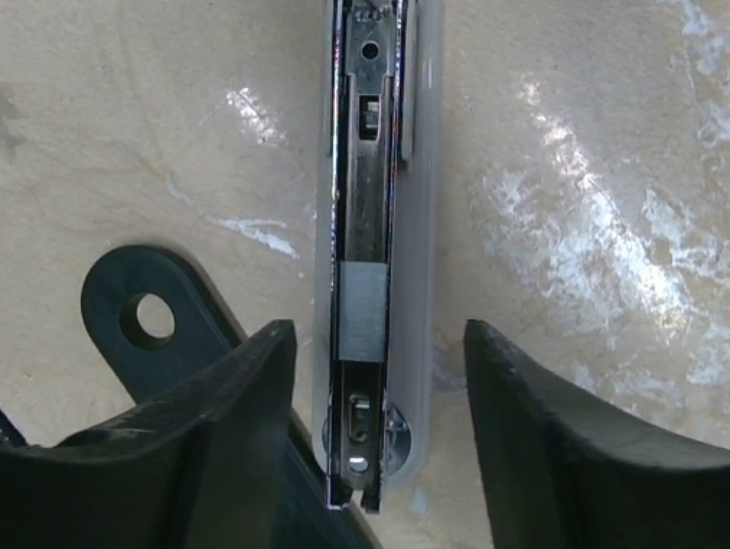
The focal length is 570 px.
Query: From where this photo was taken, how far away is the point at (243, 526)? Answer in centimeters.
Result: Roughly 9.9 centimeters from the viewpoint.
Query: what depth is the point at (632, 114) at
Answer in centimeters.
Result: Around 15.2 centimeters.
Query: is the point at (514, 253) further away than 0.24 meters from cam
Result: no
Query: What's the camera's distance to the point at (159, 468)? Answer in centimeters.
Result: About 6.3 centimeters from the camera.
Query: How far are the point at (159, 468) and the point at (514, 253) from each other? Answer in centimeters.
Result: The distance is about 12.5 centimeters.
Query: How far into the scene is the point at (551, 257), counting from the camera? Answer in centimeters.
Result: Its depth is about 16.4 centimeters.
